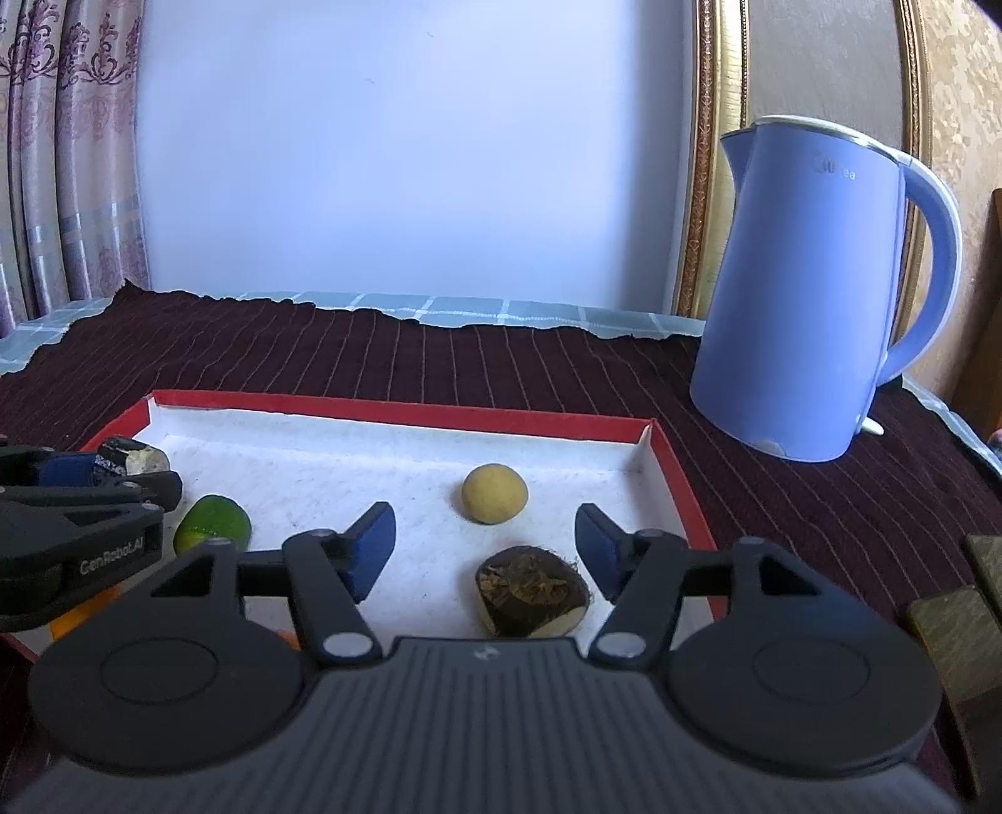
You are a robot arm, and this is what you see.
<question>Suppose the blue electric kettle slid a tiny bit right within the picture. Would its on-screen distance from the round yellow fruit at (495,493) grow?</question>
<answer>Yes.</answer>
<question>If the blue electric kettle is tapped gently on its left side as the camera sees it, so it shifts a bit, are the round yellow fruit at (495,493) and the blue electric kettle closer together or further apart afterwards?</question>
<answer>Further apart.</answer>
